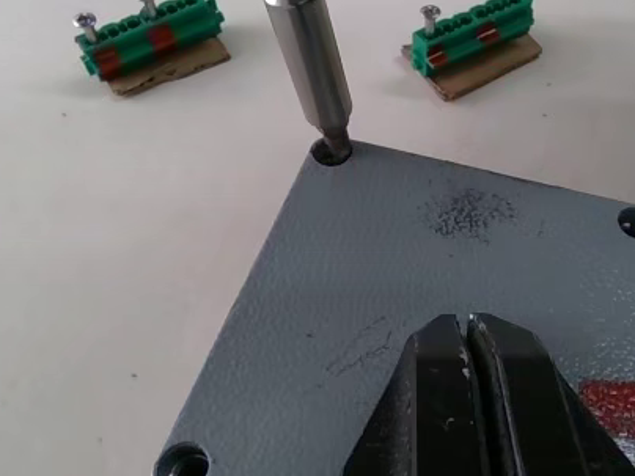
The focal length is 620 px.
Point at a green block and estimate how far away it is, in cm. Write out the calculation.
Location: (132, 41)
Opposite edges: (83, 63), (216, 5)
Size in pixels = √((216 − 83)² + (63 − 5)²) = 145 px
True size ≈ 4.8 cm
Distance = focal length × true size / size in pixels = 620 × 4.8 / 145 = 20.5 cm
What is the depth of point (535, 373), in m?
0.081
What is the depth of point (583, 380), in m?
0.099
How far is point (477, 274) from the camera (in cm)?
11.0
